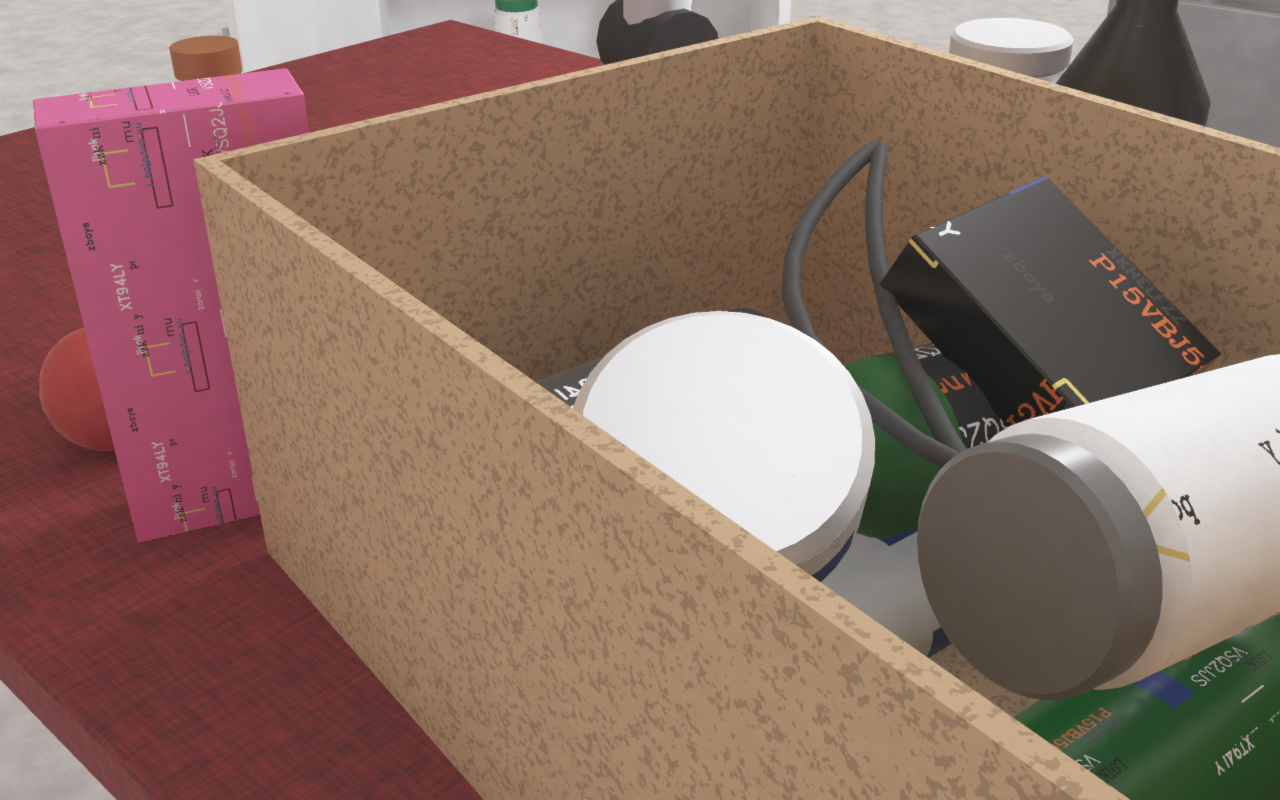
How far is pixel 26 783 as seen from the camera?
1.328 m

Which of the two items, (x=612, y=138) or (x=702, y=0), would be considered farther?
(x=702, y=0)

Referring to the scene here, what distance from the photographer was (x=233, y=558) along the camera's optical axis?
549mm

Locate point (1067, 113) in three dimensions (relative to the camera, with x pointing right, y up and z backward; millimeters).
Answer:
(166, 112, -521)

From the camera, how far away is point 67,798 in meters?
1.311

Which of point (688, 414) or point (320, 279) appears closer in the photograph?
point (688, 414)

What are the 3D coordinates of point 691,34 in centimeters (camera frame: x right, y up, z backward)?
(3.2, 22.9, -83.8)

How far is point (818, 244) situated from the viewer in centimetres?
66.2

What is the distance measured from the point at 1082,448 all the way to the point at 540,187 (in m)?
0.303

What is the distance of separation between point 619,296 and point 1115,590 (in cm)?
34.8

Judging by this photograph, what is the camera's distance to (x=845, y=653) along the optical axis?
0.249 meters

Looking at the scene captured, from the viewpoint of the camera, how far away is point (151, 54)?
354.3 centimetres

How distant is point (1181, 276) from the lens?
504 millimetres

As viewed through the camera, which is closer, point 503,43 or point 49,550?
point 49,550

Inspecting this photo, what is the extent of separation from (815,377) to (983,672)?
9.5cm

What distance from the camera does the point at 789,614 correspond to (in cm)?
26.0

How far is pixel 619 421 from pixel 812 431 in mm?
53

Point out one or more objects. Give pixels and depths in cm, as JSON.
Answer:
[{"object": "can", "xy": [745, 426], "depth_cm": 36.7}, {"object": "box", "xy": [1042, 306], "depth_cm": 43.1}]
